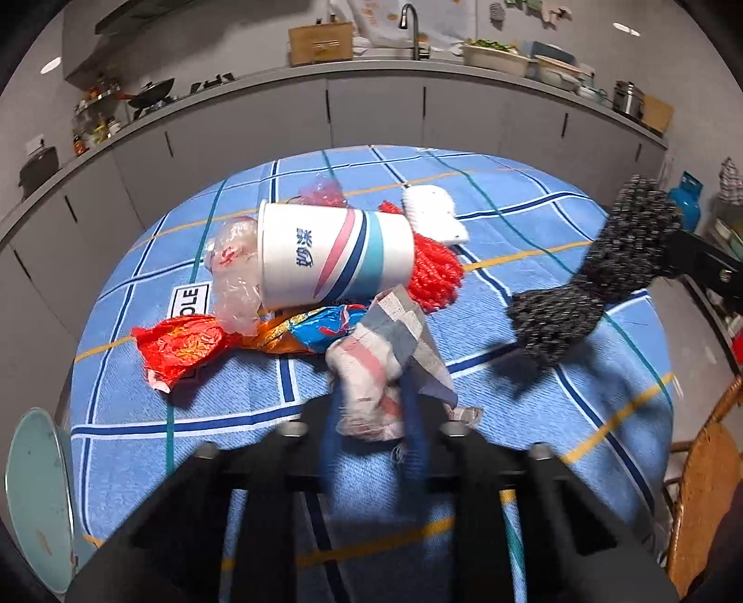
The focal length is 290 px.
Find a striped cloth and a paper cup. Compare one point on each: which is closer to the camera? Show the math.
Striped cloth: at (602, 411), depth ≈ 12.2 cm
Paper cup: at (318, 256), depth ≈ 14.5 cm
Depths: 12.2 < 14.5
Answer: striped cloth
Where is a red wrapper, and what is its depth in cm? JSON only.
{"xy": [179, 344], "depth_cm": 13.8}
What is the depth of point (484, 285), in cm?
20.5
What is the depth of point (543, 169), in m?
1.317
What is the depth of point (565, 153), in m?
1.226
